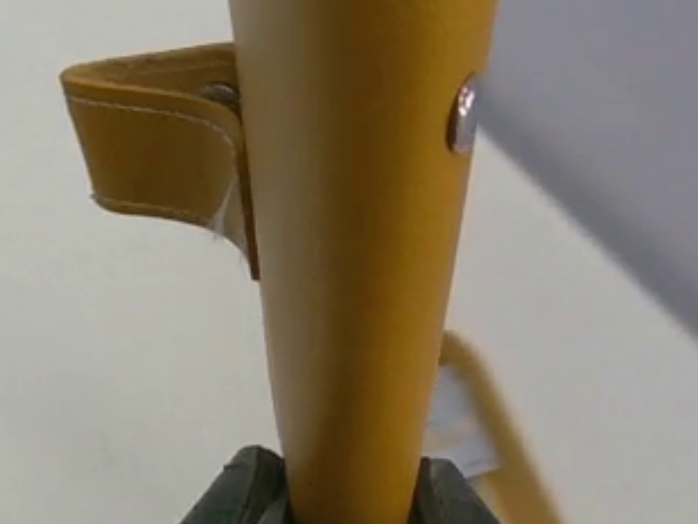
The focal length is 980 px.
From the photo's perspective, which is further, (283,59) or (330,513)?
(330,513)

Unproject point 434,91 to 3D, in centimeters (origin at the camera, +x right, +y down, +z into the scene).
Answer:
(0.7, -1.3, 7.8)

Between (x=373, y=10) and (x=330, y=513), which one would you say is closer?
(x=373, y=10)

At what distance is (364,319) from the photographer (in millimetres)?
90

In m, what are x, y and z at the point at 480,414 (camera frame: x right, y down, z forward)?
(0.074, 0.086, 0.544)

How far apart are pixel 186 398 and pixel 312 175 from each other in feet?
1.33

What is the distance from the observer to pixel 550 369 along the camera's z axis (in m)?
0.64

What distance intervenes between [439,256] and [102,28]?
509 mm

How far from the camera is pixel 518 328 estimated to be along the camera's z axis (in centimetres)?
64.5

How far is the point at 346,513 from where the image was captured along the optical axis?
0.11 m

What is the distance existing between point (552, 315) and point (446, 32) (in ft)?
2.02

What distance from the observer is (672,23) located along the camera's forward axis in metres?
0.65

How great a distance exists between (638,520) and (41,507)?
1.281ft

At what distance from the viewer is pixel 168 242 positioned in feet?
1.68

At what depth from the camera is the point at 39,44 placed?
0.53 meters

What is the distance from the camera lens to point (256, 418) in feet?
1.61

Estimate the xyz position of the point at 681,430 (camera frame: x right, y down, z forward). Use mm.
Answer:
(242, 123, 697)

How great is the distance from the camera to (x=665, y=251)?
2.493 feet
